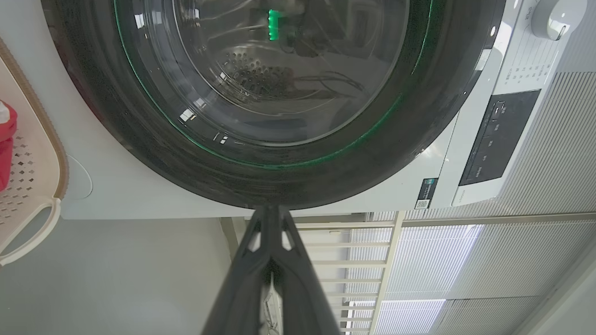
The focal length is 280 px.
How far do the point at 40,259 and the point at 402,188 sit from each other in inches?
26.46

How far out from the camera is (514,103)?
1.384 feet

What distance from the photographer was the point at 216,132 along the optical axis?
0.39m

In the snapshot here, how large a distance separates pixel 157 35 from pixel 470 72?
37.0 centimetres

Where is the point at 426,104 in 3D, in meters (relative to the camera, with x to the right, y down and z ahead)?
(0.154, -0.074, 0.345)

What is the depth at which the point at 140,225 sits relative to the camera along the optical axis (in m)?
0.81

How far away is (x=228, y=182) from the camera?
407 mm

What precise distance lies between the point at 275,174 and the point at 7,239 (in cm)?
34.9

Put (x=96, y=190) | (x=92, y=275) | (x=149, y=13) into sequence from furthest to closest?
(x=92, y=275) → (x=96, y=190) → (x=149, y=13)

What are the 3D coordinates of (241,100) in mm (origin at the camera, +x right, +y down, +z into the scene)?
(-80, -96, 406)

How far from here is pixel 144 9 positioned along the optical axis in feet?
1.06

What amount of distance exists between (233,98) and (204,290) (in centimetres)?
115.9

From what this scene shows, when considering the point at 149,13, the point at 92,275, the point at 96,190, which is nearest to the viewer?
the point at 149,13

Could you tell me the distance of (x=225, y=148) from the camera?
392mm

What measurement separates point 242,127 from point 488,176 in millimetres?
426

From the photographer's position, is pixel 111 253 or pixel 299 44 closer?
pixel 299 44

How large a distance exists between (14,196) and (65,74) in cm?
19.0

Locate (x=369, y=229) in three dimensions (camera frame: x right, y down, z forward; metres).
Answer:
(0.453, 0.397, 1.757)

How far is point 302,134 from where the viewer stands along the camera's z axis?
15.92 inches

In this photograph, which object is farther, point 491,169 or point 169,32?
point 491,169

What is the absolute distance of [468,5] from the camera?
28.5cm

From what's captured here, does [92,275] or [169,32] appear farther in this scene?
[92,275]

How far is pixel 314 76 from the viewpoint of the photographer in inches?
15.39
